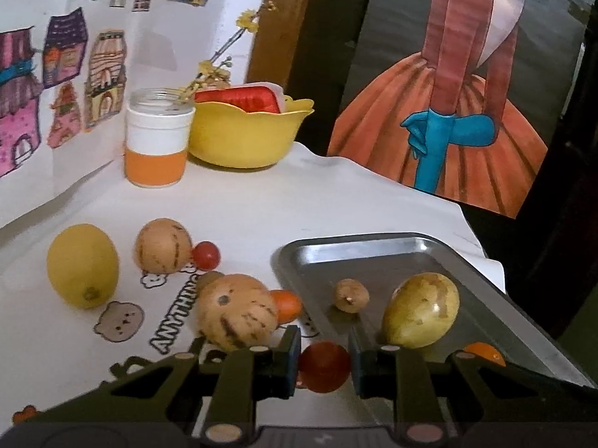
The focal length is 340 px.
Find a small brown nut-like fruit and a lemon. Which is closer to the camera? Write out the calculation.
Small brown nut-like fruit: pixel (350, 294), depth ≈ 25.9 cm
Lemon: pixel (83, 257), depth ≈ 18.0 cm
Comparison: 18.0 < 25.9
Closer: lemon
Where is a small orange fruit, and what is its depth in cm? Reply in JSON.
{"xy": [288, 305], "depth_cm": 23.4}
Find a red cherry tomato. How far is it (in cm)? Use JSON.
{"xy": [206, 257], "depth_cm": 26.4}
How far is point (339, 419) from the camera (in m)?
0.188
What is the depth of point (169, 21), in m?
0.342
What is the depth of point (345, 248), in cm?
33.9
